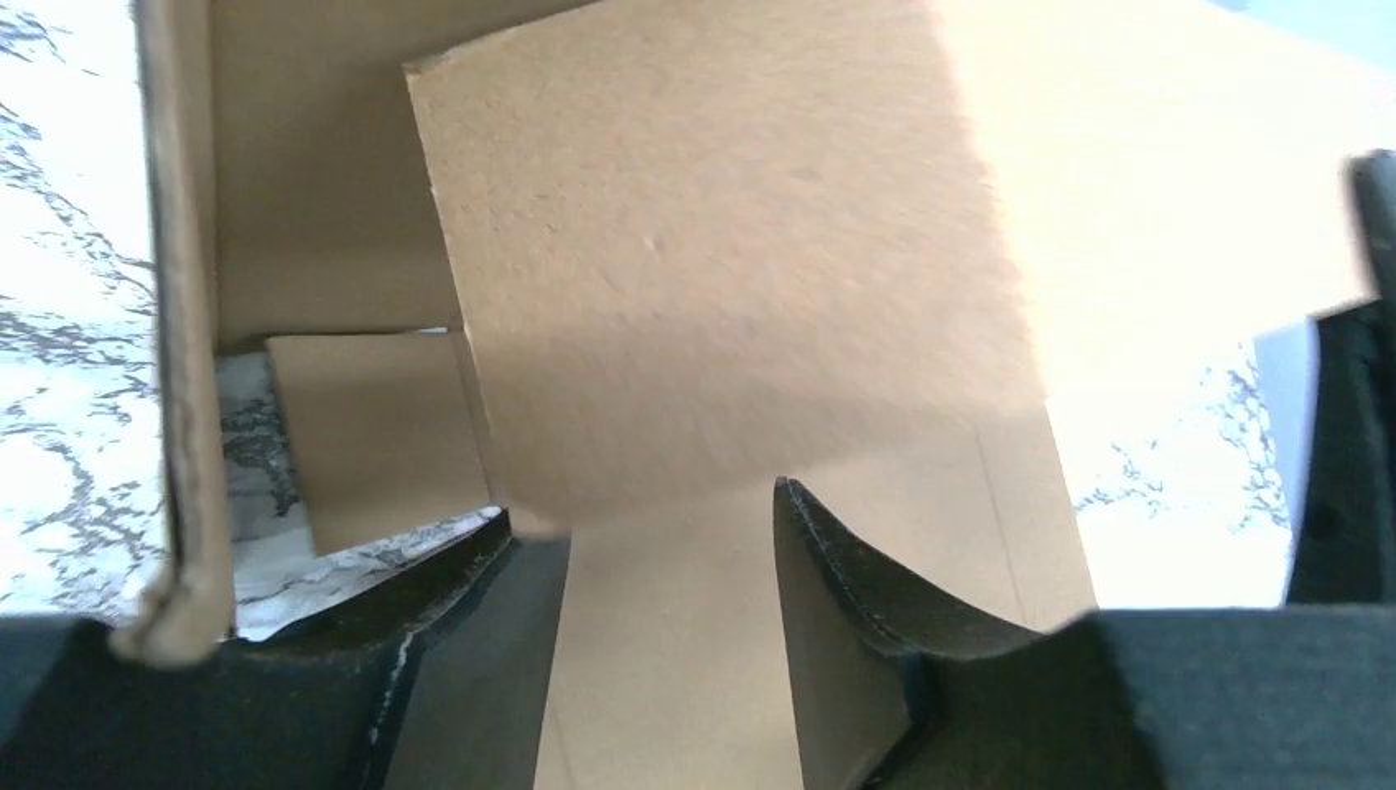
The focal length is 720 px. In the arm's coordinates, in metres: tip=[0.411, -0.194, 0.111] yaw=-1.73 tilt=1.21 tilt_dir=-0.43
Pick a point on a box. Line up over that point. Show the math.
Box: at (802, 229)
Where the gripper would land: (669, 493)
Error right in the image: about -0.031 m, ignoring height (the point only appears right of the landing spot because of the viewpoint)
Error up in the image: about 0.017 m
Image right, in the arm's axes = (cos(yaw), sin(yaw)) = (cos(-1.73), sin(-1.73)) = (-0.159, -0.987)
Image up, in the arm's axes = (-sin(yaw), cos(yaw)) = (0.987, -0.159)
Move = error right * image right + error up * image up = -0.031 * (-0.159, -0.987) + 0.017 * (0.987, -0.159) = (0.022, 0.028) m
Target = tip + move = (0.411, -0.194) + (0.022, 0.028) = (0.433, -0.166) m
Length of the move = sqrt(0.022^2 + 0.028^2) = 0.036 m
Lined up before moving (within 0.02 m)? 0.036 >= 0.02, so no
